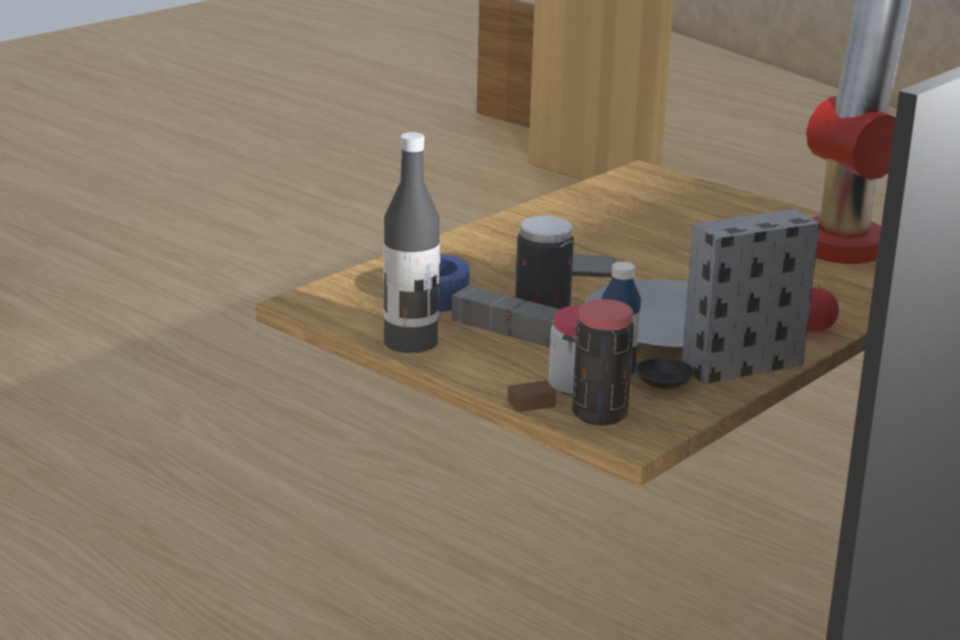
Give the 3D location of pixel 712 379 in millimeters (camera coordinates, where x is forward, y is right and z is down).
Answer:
(2179, 312, 80)

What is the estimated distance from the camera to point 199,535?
3.20 metres

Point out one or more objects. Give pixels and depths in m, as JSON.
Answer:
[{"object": "jar", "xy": [545, 261], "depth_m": 2.329}, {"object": "box", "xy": [503, 315], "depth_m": 2.294}]

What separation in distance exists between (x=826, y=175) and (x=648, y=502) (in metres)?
1.00

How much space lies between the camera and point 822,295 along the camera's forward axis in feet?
7.60

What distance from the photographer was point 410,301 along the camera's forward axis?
2211mm

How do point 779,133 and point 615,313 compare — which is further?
point 779,133

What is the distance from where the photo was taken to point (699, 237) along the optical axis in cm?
212.8

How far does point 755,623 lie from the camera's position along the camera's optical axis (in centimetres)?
297.2

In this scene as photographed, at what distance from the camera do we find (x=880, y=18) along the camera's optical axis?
246.1 centimetres

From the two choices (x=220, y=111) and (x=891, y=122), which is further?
(x=220, y=111)

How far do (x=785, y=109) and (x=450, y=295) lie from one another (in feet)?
12.69

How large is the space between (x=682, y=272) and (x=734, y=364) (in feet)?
1.24

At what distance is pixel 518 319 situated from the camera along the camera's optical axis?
2.28 meters

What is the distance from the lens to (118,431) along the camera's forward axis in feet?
11.76

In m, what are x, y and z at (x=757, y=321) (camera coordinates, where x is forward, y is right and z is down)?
(2.172, 0.371, 0.002)

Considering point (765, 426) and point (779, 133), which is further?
point (779, 133)

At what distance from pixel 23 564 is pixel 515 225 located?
1.18 meters
